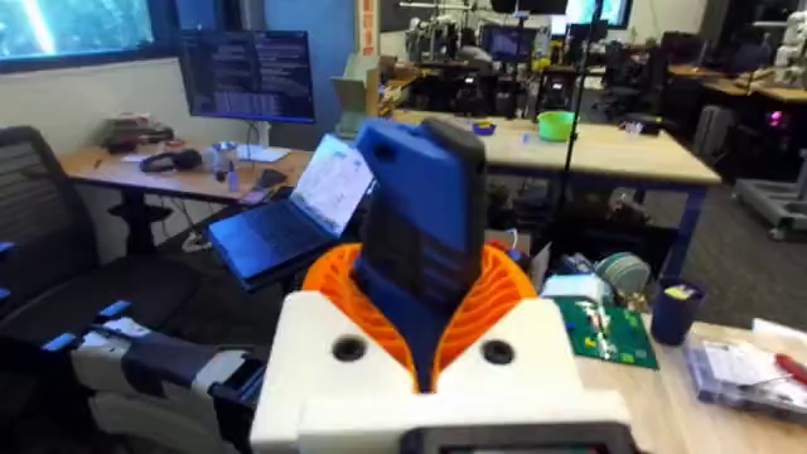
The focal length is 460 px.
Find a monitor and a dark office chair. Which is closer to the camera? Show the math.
Monitor: at (249, 73), depth: about 196.2 cm
Dark office chair: at (32, 227), depth: about 161.1 cm
Compare the depths: 161.1 < 196.2
Closer to the camera: dark office chair
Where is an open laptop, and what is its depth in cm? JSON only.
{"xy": [304, 208], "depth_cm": 126.3}
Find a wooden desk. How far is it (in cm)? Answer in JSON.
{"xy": [178, 170], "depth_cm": 189.9}
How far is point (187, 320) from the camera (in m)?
2.296
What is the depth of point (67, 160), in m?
1.999
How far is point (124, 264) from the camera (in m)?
1.854
